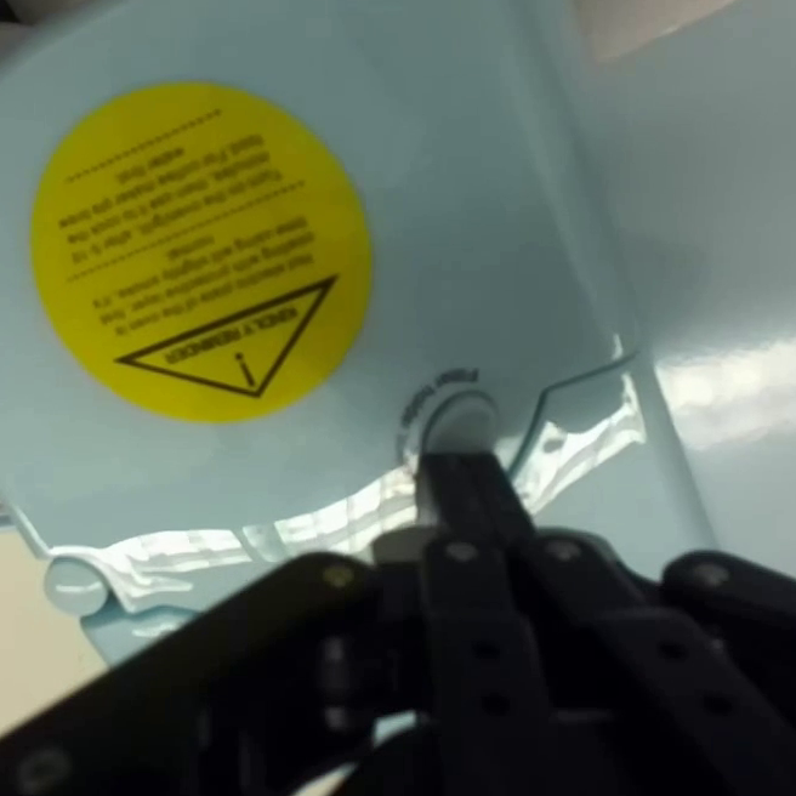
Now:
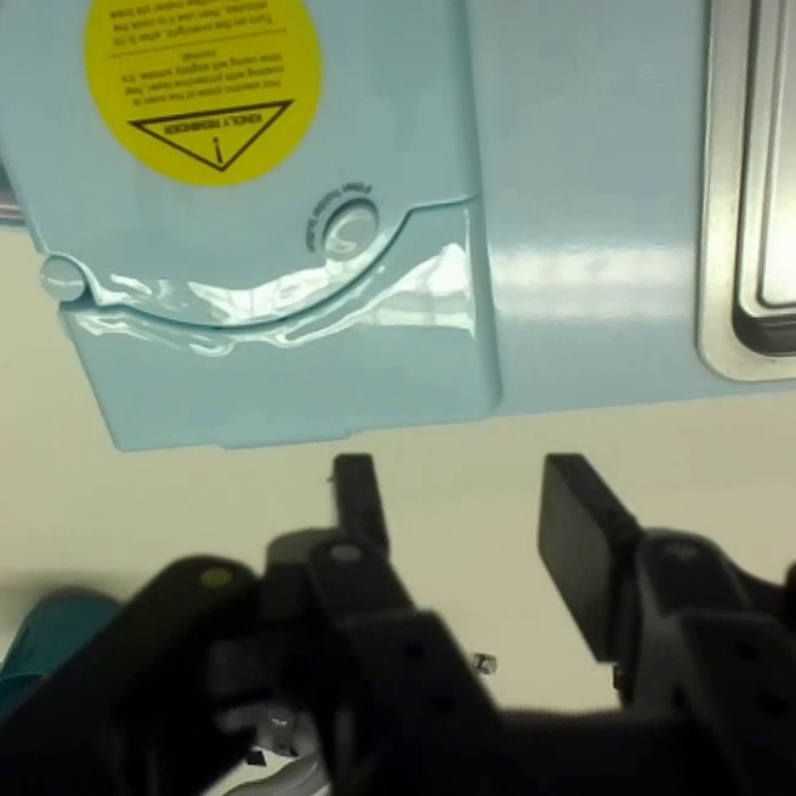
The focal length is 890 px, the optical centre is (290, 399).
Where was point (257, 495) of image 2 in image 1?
hidden
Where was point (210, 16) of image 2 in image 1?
[194, 191]
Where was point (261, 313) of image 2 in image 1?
hidden
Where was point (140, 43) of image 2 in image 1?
[106, 251]
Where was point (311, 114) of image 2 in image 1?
[365, 289]
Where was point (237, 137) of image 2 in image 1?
[268, 346]
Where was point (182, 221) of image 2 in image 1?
[217, 476]
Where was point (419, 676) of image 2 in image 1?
on the gripper
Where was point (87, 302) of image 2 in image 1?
[115, 611]
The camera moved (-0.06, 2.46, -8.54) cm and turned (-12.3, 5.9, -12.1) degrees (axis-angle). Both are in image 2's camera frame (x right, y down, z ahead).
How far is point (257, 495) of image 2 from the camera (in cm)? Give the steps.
Same point in image 1: hidden, so can't triangulate
Depth by eye ~ 60.9 cm
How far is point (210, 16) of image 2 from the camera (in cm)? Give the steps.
Same point in image 1: (194, 191)
Lens distortion: small
With the camera's turn undone = (194, 191) rotated by (12.3, -5.9, 12.1) degrees = (161, -56)
Shift in y = -56 - 16 = -72 px
Pixels from centre = -56 - 399 = -455 px
Depth = (focal length * move down - pixels from centre * move ahead) / shift = (890 * 2.46 - (-455) * (-8.54)) / (-72) = (2189.4 - 3885.7) / (-72) = -1696.3 / (-72) = 23.6 cm
